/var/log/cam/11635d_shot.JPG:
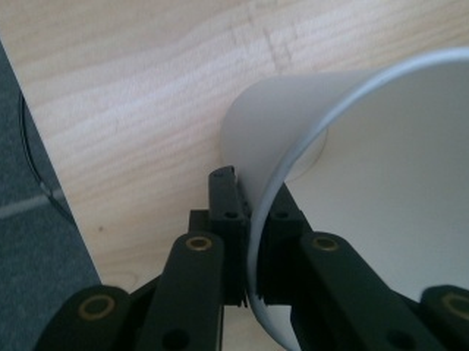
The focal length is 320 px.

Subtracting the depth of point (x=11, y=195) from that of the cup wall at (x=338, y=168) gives -24.8 inches.
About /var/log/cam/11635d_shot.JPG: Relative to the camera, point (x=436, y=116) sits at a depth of 4.9 inches.
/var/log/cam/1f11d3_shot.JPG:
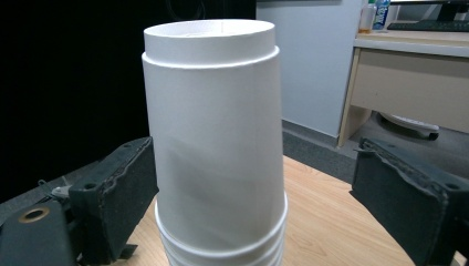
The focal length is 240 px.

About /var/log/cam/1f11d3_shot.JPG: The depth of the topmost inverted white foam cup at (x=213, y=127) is 4.2 inches.
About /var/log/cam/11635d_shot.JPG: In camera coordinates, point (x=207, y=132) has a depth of 7.6 inches.
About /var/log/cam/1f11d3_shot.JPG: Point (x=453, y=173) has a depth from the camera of 54.1 inches.
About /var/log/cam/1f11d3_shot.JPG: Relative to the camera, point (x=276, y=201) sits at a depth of 5.4 inches.
